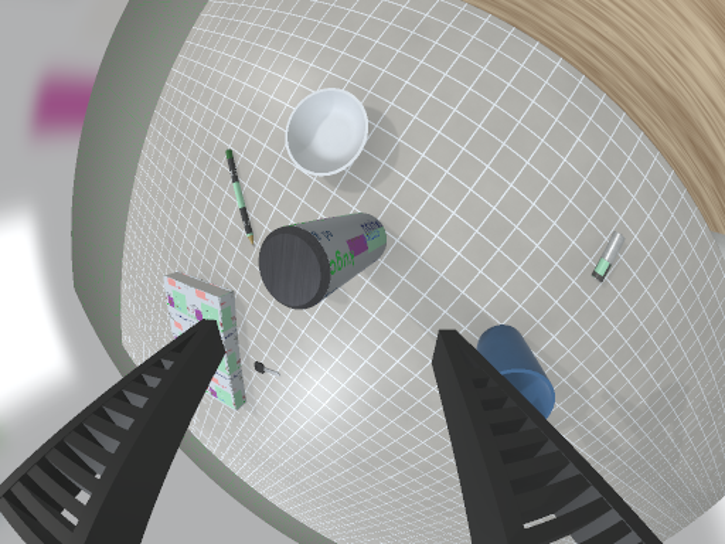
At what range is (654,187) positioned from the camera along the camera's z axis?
16.6 centimetres

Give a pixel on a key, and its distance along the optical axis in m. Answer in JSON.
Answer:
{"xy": [264, 369], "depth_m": 0.389}

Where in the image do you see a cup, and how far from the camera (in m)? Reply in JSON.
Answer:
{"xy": [517, 359], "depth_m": 0.183}

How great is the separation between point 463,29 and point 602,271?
26.9 cm

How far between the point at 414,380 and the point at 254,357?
239 millimetres

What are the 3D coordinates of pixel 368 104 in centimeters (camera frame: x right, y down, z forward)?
(0.6, -16.7, 24.9)

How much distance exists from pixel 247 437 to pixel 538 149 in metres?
0.656

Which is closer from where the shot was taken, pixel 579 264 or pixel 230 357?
pixel 579 264

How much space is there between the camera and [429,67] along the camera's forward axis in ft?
0.718

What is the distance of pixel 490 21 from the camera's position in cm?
18.2

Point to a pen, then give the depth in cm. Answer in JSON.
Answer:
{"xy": [240, 196], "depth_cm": 32.0}

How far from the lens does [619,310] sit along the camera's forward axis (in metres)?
0.209

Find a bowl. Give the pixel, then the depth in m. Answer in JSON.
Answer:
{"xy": [326, 132], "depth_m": 0.267}

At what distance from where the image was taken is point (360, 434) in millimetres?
363

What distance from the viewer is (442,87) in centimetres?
22.1

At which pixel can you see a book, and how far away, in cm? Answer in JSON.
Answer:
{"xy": [214, 305], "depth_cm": 35.2}

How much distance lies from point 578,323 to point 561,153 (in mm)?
169

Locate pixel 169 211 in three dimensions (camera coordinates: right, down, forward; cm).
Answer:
(-32.2, -10.0, 38.9)

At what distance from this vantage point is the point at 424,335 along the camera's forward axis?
0.292 m

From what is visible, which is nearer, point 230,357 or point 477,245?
point 477,245

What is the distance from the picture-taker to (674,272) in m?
0.172

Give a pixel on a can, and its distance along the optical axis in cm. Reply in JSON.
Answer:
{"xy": [319, 257], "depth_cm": 15.8}
